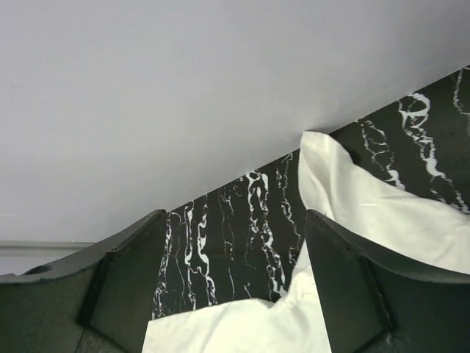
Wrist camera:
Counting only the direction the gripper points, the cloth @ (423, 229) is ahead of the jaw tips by 4.9 cm.
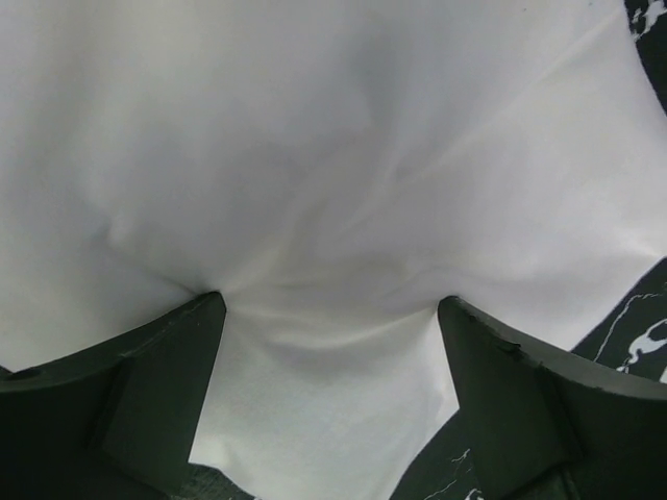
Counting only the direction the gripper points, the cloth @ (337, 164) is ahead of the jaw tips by 2.7 cm.
